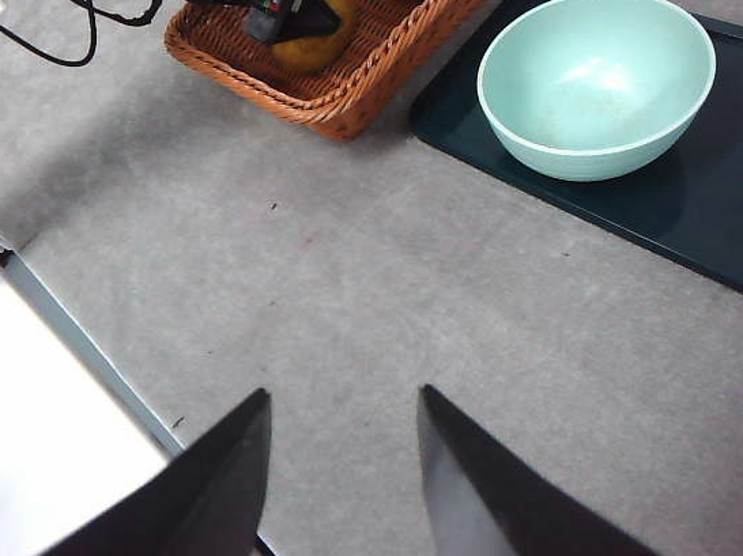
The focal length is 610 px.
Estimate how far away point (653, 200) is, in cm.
34.6
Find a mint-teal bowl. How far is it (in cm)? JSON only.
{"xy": [592, 84], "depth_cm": 38.4}
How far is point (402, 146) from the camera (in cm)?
42.5
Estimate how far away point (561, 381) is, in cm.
31.6
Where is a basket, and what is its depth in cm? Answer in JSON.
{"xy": [338, 99], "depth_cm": 37.8}
